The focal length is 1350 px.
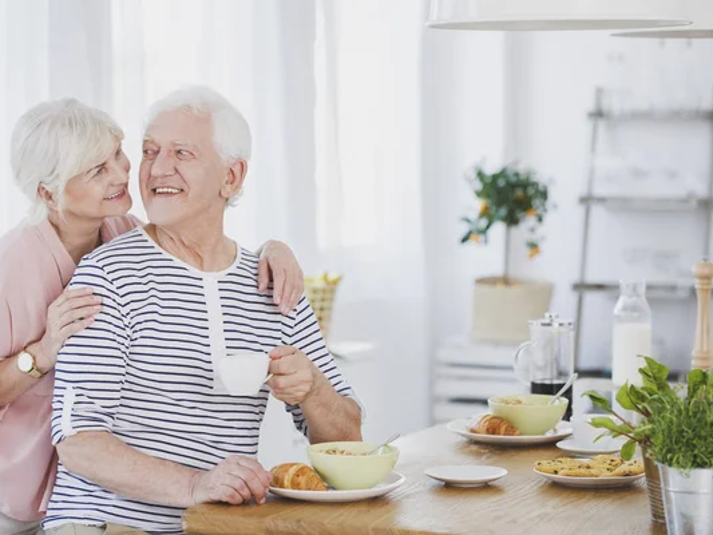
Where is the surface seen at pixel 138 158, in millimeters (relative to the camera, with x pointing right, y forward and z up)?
(-588, 3635, 294)

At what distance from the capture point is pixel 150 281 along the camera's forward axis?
251 cm

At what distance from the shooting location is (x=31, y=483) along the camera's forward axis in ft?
8.34

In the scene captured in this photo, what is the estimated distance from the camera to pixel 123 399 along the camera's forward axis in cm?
246

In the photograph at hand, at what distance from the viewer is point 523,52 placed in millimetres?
6370

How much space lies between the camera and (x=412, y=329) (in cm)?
574

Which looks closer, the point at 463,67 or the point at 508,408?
the point at 508,408

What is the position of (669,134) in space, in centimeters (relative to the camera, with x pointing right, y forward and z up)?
(142, 613, 60)

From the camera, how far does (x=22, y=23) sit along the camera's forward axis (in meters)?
3.23

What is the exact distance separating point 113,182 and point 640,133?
400 cm

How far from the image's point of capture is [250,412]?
8.50 ft

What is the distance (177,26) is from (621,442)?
1.97 meters

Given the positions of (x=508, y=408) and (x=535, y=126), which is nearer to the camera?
(x=508, y=408)

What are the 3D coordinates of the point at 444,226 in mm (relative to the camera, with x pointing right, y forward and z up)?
(410, 6259, 189)

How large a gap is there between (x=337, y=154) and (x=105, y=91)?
1581 mm

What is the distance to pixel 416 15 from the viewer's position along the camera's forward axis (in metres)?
5.70

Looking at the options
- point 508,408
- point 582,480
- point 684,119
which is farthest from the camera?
point 684,119

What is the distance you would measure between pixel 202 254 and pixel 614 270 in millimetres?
3910

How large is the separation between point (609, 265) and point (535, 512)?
13.8ft

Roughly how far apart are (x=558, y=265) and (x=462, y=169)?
25.3 inches

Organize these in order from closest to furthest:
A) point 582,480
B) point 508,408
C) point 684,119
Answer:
point 582,480 < point 508,408 < point 684,119

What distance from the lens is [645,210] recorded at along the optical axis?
617cm
